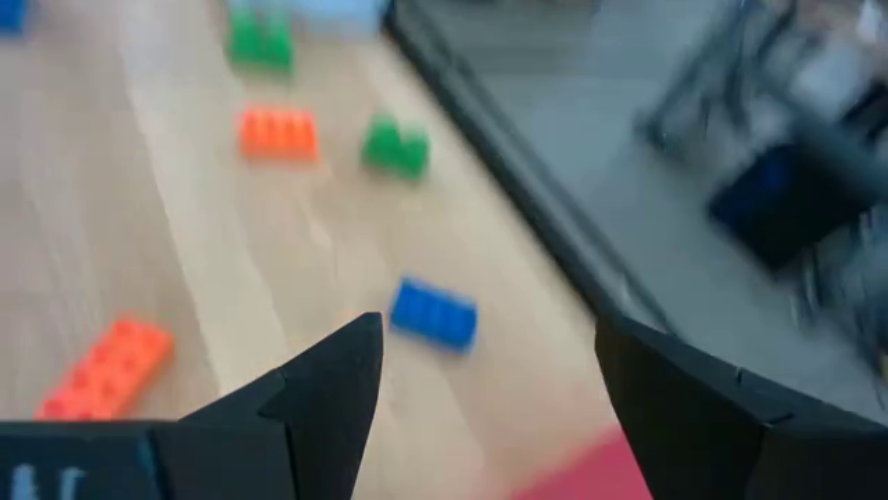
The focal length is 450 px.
Compared to the orange block @ (x=103, y=384), is the blue block @ (x=430, y=313) more to the left or to the right in this photo? Right.
Should the gripper be moved down or up in the picture so that it moves away from the orange block @ (x=103, y=384)? Up.
